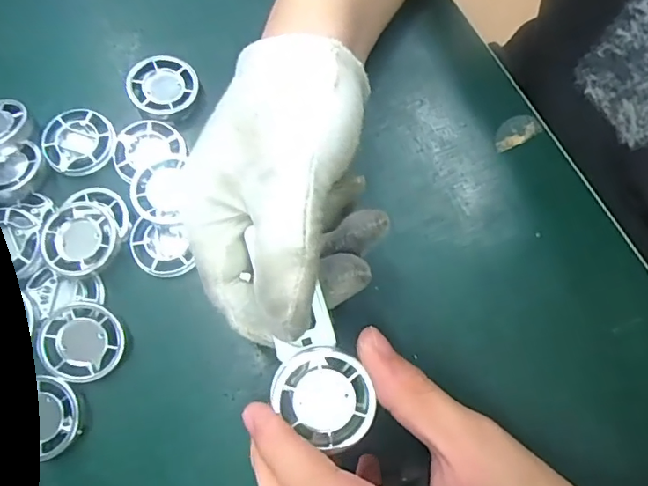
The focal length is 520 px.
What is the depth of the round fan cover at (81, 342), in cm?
25.7
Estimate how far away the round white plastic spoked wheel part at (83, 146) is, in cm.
29.2
